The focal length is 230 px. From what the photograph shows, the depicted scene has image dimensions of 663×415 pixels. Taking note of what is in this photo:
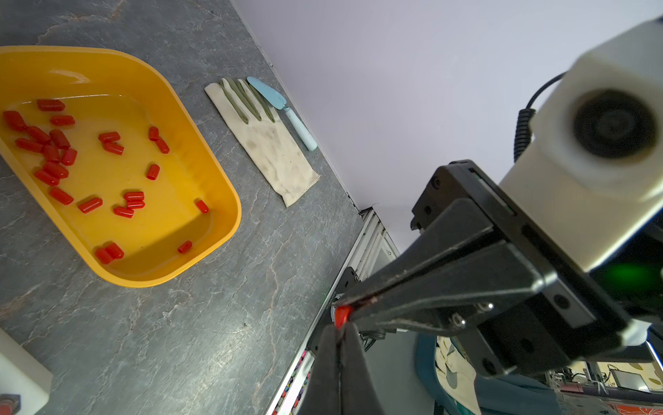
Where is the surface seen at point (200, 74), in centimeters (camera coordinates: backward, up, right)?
(-42.1, 22.3, -23.3)

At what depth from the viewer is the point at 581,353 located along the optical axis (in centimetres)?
9.3

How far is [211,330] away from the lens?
0.327 m

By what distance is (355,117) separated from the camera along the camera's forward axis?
1.911ft

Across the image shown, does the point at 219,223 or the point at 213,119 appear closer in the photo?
the point at 219,223

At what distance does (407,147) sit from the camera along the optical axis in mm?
579

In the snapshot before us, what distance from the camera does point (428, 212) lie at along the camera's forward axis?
14.3 cm

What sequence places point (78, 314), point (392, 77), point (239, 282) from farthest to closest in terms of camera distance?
point (392, 77)
point (239, 282)
point (78, 314)

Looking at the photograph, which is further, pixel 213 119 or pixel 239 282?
pixel 213 119

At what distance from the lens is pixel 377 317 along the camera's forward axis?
0.314 feet

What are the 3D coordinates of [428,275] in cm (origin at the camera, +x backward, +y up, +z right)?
(-9.4, -2.5, 3.9)

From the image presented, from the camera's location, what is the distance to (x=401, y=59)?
49.1 centimetres

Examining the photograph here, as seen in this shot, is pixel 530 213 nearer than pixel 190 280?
Yes

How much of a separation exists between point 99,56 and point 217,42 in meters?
0.253

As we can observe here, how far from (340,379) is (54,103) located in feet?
1.321

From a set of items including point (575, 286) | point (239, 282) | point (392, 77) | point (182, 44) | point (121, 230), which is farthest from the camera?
point (392, 77)

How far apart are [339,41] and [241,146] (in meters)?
0.309

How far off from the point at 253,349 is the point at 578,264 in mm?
390

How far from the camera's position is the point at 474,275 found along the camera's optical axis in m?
0.092

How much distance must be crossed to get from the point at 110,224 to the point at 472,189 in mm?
368

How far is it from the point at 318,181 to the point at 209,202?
0.889ft

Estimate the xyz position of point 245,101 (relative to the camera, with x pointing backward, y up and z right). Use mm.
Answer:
(-462, 194, -169)

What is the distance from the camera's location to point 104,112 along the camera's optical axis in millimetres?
303
